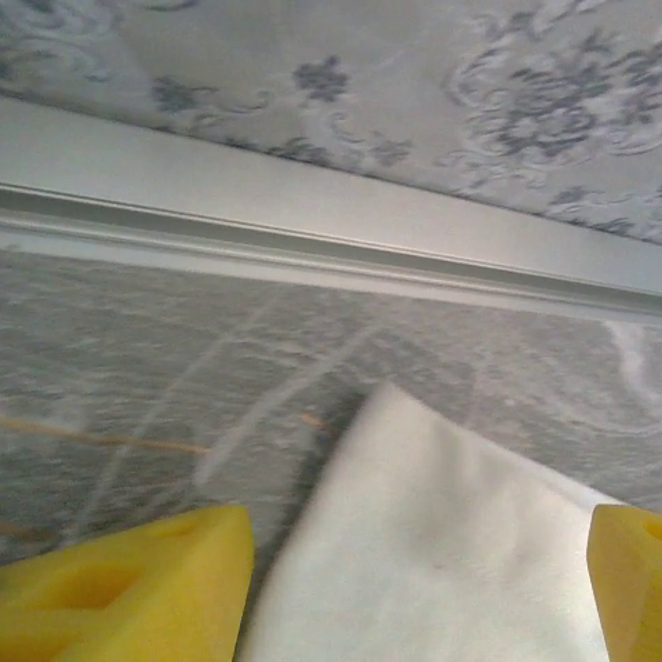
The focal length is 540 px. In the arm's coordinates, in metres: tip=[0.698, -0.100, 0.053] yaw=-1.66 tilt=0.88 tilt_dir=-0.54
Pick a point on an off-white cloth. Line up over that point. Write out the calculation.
Off-white cloth: pixel (437, 545)
Going straight down, the gripper lands at: (369, 531)
Error right in the image ≈ 0.016 m
Error up in the image ≈ -0.004 m
Image right, in the arm's axes = (cos(yaw), sin(yaw)) = (cos(-1.66), sin(-1.66)) = (-0.089, -0.996)
Image up, in the arm's axes = (-sin(yaw), cos(yaw)) = (0.996, -0.089)
Move = error right * image right + error up * image up = 0.016 * (-0.089, -0.996) + (-0.004) * (0.996, -0.089) = (-0.005, -0.016) m
New position = tip + move = (0.698, -0.100) + (-0.005, -0.016) = (0.693, -0.116) m
Length of the move = sqrt((-0.005)^2 + (-0.016)^2) = 0.017 m
Lined up before moving (within 0.02 m)? 0.017 < 0.02, so yes
